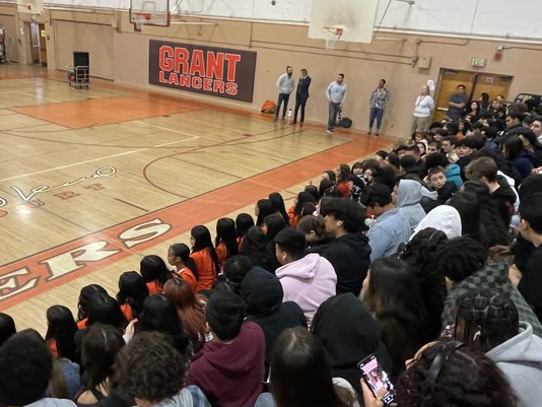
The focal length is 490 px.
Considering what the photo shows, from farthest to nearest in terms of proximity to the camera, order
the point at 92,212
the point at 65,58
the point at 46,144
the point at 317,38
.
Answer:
the point at 65,58
the point at 317,38
the point at 46,144
the point at 92,212

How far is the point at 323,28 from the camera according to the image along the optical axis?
492 inches

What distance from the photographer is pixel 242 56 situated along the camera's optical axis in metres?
15.2

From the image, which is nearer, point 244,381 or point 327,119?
point 244,381

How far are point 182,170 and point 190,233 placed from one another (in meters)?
3.00

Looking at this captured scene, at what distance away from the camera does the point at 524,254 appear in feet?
10.7

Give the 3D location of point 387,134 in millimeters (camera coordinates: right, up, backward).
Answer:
(2945, 1786, -13463)

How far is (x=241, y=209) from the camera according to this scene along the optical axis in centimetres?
745

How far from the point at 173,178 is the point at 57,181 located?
76.7 inches

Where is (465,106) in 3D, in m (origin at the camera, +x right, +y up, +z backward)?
(4.38, 2.22, -12.01)

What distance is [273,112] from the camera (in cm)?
1481

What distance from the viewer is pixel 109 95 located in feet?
52.2

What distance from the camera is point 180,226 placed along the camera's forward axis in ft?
21.7

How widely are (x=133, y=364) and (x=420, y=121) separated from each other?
459 inches

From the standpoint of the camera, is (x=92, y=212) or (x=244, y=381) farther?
(x=92, y=212)

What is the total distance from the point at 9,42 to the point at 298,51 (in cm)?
1441

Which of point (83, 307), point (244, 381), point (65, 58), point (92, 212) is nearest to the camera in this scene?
point (244, 381)

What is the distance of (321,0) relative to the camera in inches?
487

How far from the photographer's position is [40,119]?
39.2ft

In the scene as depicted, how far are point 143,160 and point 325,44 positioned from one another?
6.82 meters

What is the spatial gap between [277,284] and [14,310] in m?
3.07

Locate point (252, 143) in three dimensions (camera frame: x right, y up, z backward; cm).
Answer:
(-53, 138, -1160)

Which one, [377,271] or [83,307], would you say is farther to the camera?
[83,307]
